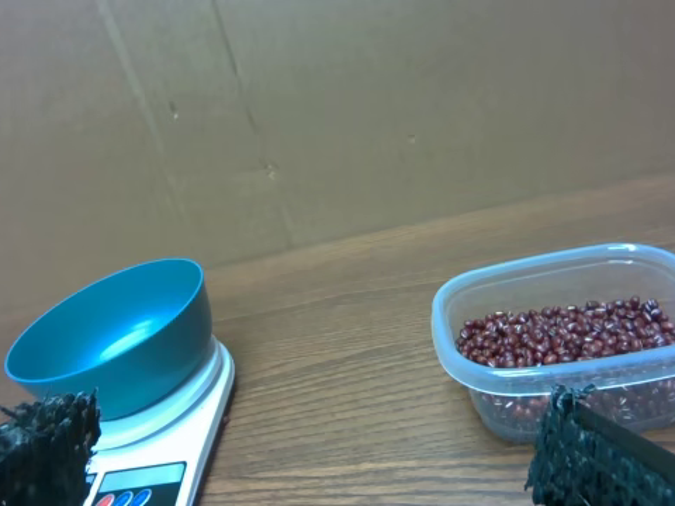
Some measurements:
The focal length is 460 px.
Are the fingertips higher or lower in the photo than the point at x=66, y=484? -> Higher.
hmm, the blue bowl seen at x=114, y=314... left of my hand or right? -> Left.
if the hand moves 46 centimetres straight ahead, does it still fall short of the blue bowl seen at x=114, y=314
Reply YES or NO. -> NO.
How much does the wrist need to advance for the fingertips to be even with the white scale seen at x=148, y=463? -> 16.2 centimetres.
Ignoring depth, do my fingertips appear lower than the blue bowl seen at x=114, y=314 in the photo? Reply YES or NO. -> YES.
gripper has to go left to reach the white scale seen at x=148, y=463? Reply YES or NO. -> YES.
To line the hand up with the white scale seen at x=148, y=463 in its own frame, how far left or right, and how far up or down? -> Left 12.6 centimetres and down 20.4 centimetres.
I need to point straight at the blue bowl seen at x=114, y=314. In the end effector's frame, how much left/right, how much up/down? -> Left 20.7 centimetres and down 17.3 centimetres.
